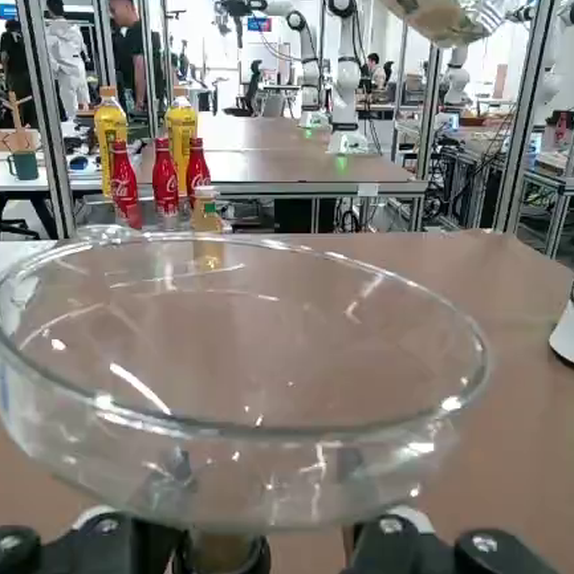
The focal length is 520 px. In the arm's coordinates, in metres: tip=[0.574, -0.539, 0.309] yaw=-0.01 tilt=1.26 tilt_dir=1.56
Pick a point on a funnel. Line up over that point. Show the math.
Funnel: pixel (231, 369)
Going straight down, the gripper lands: below the picture
Error right in the picture ≈ -0.015 m
Error up in the picture ≈ 0.048 m
Picture right, in the arm's axes = (cos(yaw), sin(yaw)) = (cos(-0.01), sin(-0.01)) = (1.000, -0.010)
Picture up, in the arm's axes = (-sin(yaw), cos(yaw)) = (0.010, 1.000)
Move = error right * picture right + error up * picture up = -0.015 * (1.000, -0.010) + 0.048 * (0.010, 1.000) = (-0.015, 0.048) m
Goal = tip + move = (0.574, -0.539) + (-0.015, 0.048) = (0.559, -0.491) m
Length of the move = sqrt((-0.015)^2 + 0.048^2) = 0.050 m
Lined up before moving (within 0.02 m)? 0.050 >= 0.02, so no
